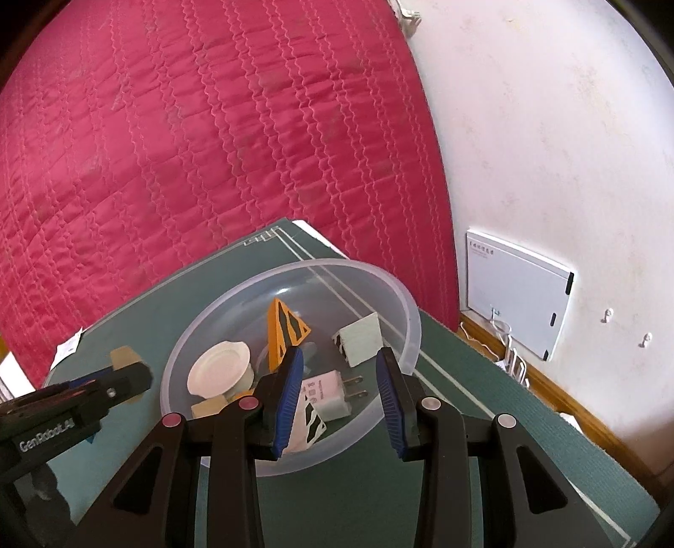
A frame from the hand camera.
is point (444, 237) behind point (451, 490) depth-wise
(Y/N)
Y

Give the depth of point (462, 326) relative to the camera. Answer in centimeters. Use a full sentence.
The camera is separated from point (462, 326) by 100.4 centimetres.

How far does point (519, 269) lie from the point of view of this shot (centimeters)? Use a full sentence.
From where the picture was taken, point (519, 269) is about 61.9 centimetres away.

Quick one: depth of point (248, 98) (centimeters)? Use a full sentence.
The distance between the camera and point (248, 98) comes out to 47.6 centimetres.

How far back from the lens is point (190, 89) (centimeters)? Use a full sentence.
The z-distance from the camera to point (190, 89) is 41.4 centimetres.

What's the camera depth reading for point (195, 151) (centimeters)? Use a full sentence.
From where the picture was taken, point (195, 151) is about 47.3 centimetres away.

